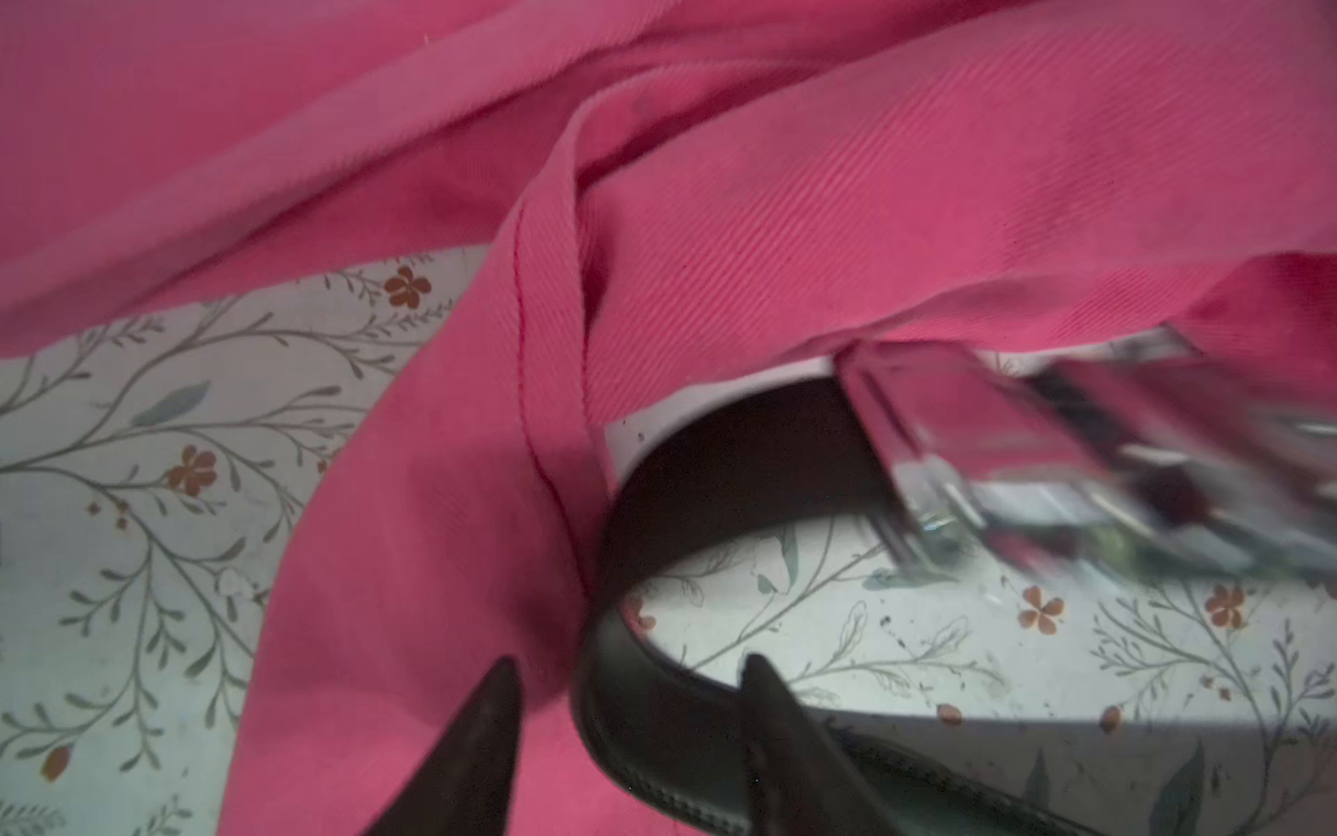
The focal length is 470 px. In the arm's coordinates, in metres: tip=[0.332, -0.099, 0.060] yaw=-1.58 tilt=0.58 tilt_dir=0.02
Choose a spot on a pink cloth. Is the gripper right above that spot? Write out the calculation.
Pink cloth: pixel (754, 181)
Where the gripper would land: (640, 603)
Offset right in the picture ≈ 0.022 m
Offset up in the picture ≈ 0.090 m
Picture right, in the arm's axes = (cos(yaw), sin(yaw)) = (cos(-1.58), sin(-1.58)) = (-0.009, -1.000)
Picture up, in the arm's axes = (-sin(yaw), cos(yaw)) = (1.000, -0.009)
Move = offset right × picture right + offset up × picture up = 0.022 × (-0.009, -1.000) + 0.090 × (1.000, -0.009) = (0.090, -0.023) m
Goal = tip + move = (0.332, -0.099) + (0.090, -0.023) = (0.422, -0.122) m
Length of the move = √(0.090² + (-0.023)²) = 0.093 m
Lined up (within 0.02 m)? 0.093 ≥ 0.02, so no
